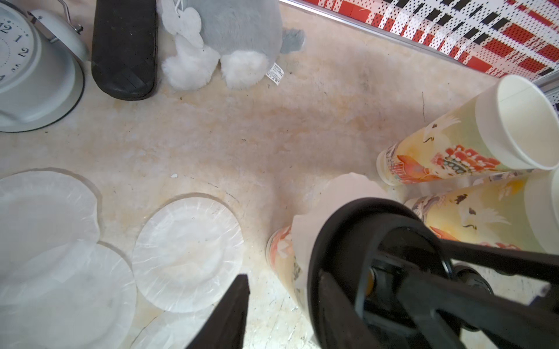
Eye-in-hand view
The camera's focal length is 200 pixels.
Work out how far left or right the cup at (x=499, y=133) is from the claw. Tell me briefly.
Around 19.2 centimeters to the right.
Find the distance between the cup at (x=499, y=133) and the camera. Tell me briefly.
Depth: 17.3 centimeters.
